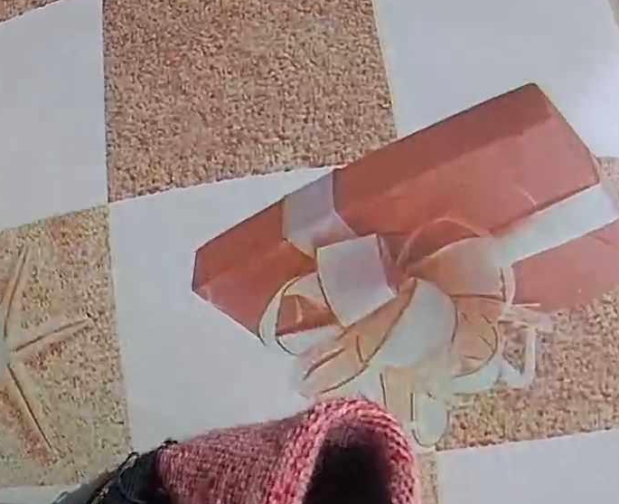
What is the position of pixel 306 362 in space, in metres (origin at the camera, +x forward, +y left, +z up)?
(0.113, 0.001, -0.023)

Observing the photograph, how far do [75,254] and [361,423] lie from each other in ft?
0.264

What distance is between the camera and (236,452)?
72 millimetres

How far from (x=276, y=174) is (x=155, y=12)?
0.181 ft

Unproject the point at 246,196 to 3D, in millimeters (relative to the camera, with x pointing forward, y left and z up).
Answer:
(119, 13, 12)

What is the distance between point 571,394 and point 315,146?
7.7 centimetres

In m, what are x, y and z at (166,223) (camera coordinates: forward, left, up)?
(0.119, 0.031, 0.007)

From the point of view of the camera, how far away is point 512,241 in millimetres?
115

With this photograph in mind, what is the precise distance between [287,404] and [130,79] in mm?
85

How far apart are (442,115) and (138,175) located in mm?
68

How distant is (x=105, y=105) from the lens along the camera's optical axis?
125mm

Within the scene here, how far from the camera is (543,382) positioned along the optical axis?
0.361ft

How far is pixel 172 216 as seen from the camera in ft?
0.392

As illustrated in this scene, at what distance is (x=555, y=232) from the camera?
4.53 inches

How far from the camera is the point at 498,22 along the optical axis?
124mm

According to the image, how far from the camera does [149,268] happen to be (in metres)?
0.118

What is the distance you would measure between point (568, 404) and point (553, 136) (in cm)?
6.1

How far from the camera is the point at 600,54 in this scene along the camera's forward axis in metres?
0.122
